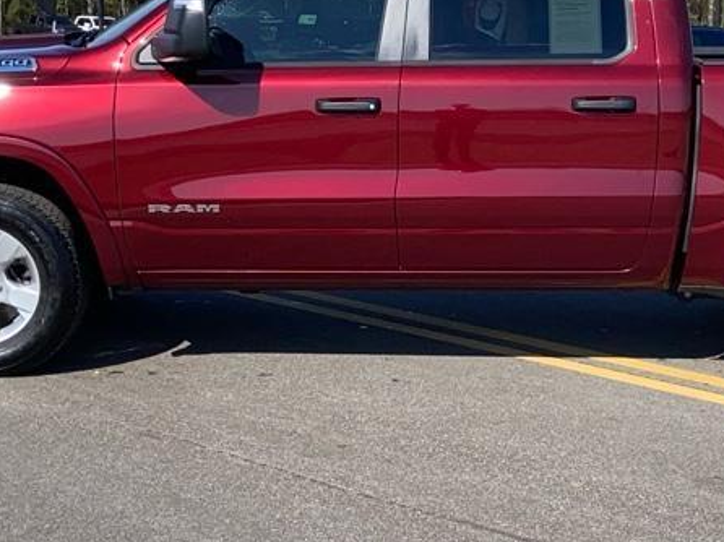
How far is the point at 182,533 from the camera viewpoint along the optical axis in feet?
15.7

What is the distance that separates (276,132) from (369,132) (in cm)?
39

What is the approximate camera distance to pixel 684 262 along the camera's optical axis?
6375mm

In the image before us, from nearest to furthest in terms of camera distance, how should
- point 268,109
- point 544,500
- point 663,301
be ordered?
point 544,500
point 268,109
point 663,301

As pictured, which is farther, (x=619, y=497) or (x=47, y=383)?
(x=47, y=383)

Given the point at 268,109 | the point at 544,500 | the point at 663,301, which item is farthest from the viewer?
the point at 663,301

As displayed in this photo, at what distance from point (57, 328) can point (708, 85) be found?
302 centimetres

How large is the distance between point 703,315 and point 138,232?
10.6 feet

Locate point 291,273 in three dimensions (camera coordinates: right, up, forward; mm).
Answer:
(-306, -10, 6488)

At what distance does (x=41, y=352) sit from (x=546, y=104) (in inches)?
97.2

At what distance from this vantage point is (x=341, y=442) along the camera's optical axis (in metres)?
5.70

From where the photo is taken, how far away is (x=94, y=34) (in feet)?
22.7

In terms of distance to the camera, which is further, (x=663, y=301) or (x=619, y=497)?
(x=663, y=301)

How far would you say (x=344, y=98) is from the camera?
624cm

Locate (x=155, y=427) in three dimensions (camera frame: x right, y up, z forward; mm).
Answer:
(-813, -619, 5910)

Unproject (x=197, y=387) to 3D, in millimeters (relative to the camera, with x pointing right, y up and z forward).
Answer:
(-714, -506, 6503)

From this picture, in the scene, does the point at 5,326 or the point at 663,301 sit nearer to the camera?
the point at 5,326

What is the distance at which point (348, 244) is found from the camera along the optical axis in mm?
6371

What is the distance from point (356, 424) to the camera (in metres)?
5.94

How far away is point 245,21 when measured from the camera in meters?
6.39

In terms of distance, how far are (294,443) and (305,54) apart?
173 cm

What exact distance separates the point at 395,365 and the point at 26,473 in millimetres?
2028

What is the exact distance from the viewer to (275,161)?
6.31 m
